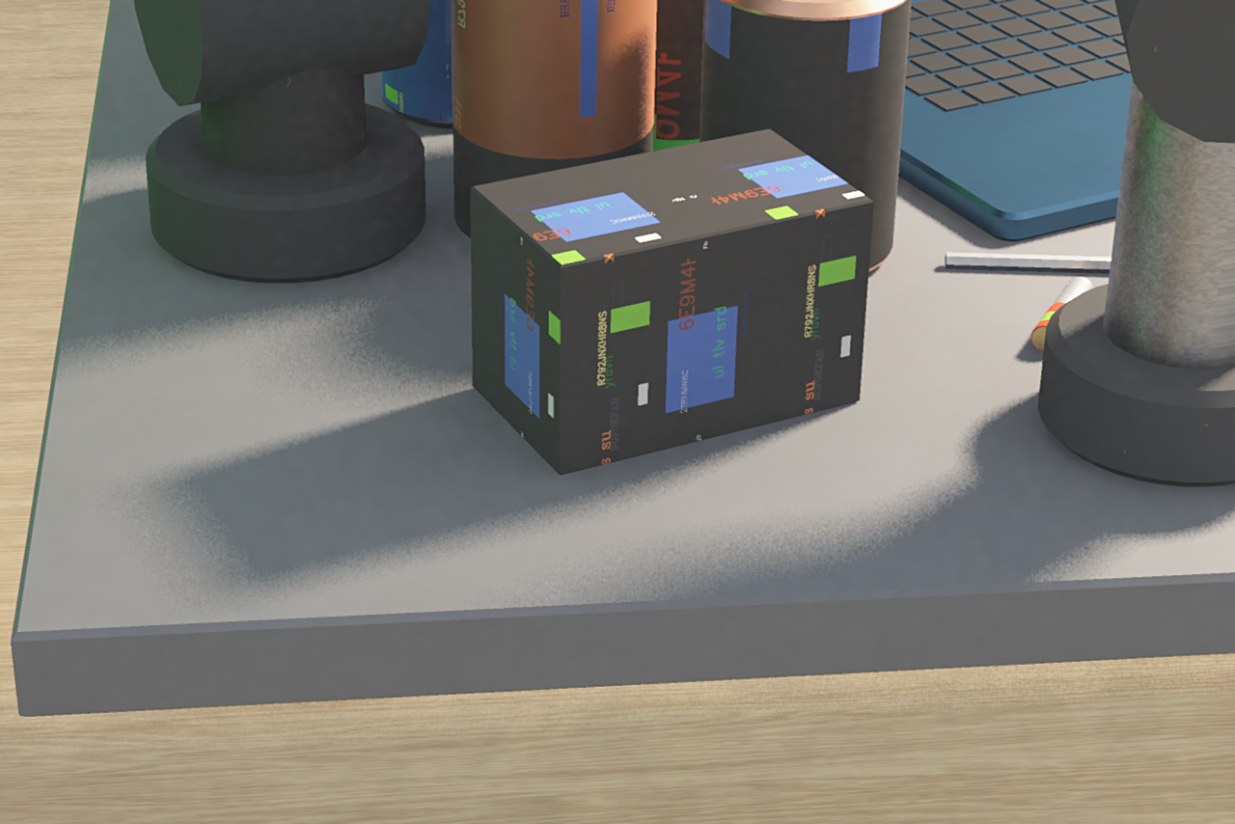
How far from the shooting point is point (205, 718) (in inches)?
83.19

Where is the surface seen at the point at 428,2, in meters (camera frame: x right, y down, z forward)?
(-0.068, -0.147, 0.935)

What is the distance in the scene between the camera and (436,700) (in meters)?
2.139

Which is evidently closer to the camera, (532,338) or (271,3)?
(532,338)

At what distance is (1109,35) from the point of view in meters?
1.153

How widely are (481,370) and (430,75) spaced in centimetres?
23.1

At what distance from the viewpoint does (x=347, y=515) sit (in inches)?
31.97

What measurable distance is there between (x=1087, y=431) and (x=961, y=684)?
1358 mm

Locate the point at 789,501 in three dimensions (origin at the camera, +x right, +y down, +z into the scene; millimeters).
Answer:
(54, 28, 824)

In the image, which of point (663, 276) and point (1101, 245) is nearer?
point (663, 276)

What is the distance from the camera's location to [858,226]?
2.779 feet

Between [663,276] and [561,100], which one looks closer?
[663,276]

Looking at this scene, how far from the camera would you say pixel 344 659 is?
0.768 metres

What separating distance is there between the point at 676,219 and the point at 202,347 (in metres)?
0.185

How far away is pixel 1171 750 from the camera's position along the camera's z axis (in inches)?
82.57

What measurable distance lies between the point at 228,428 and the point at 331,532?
0.246 ft

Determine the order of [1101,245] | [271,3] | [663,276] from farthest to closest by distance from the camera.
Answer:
[1101,245] > [271,3] > [663,276]

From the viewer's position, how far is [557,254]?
0.806 meters

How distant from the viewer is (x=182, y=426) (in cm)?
85.9

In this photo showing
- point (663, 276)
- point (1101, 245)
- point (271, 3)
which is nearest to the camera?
point (663, 276)

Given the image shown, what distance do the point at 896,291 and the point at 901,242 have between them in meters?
0.043

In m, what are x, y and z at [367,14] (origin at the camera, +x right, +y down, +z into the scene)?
(-0.089, -0.141, 0.926)

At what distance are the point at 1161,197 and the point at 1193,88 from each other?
0.149 ft
